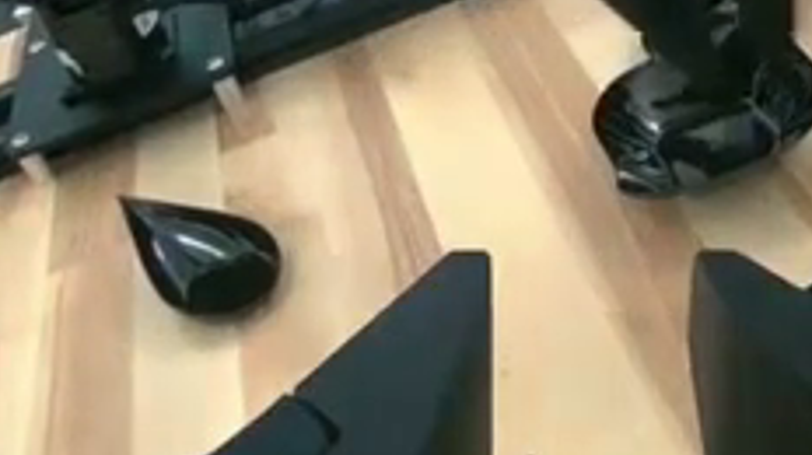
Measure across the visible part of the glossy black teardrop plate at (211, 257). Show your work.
True span ≈ 4.5 cm
Opposite edges: (190, 314), (206, 210)
Span in pixels = √((206 - 190)² + (314 - 210)²) = 105 px
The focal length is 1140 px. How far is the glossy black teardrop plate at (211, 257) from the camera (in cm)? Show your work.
Distance from the camera = focal length · true span / span in pixels = 1140 · 4.5 / 105 = 48.9 cm
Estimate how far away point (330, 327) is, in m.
0.434
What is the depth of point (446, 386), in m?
0.076
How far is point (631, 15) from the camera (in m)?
0.372
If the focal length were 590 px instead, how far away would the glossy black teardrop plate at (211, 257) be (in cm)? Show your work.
Distance from the camera = focal length · true span / span in pixels = 590 · 4.5 / 105 = 25.3 cm
